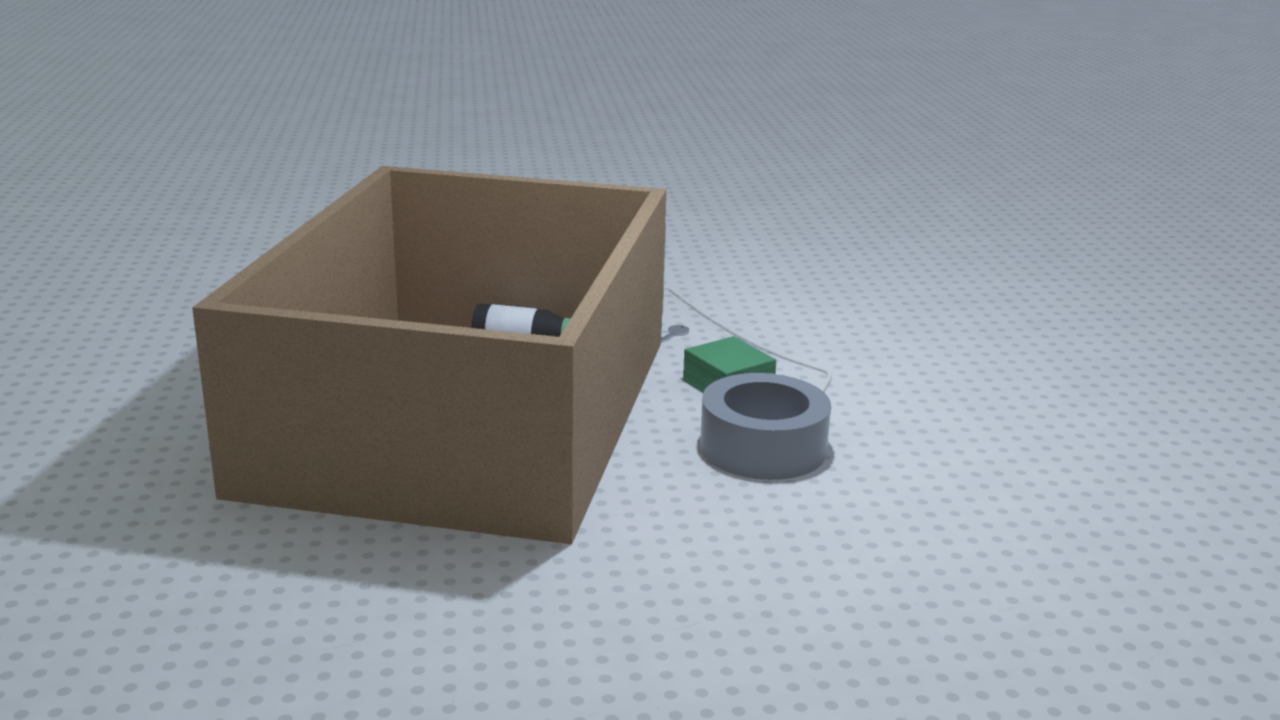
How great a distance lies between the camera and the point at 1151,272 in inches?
64.09

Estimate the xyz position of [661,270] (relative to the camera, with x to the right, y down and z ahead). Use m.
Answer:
(0.022, -0.091, 1.341)

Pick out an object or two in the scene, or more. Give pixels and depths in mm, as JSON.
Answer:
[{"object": "key", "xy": [675, 332], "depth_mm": 1410}]

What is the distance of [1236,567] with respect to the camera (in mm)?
1027

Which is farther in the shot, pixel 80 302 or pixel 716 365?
pixel 80 302

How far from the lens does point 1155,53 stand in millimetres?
2898

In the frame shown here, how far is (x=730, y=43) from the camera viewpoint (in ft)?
9.444

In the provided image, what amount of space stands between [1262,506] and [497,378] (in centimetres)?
65.5

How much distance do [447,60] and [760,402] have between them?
164.9 cm

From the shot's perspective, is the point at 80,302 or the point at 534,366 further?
the point at 80,302

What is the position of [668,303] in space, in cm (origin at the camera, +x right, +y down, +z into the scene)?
(3.2, -6.4, 149.4)

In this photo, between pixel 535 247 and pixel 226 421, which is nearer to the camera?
pixel 226 421

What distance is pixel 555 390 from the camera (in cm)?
97.9

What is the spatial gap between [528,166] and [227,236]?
493 millimetres

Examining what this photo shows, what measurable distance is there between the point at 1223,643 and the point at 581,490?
48.4 centimetres

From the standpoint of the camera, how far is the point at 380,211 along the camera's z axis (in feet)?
4.393

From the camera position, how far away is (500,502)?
102.9 cm

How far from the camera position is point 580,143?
2103 mm
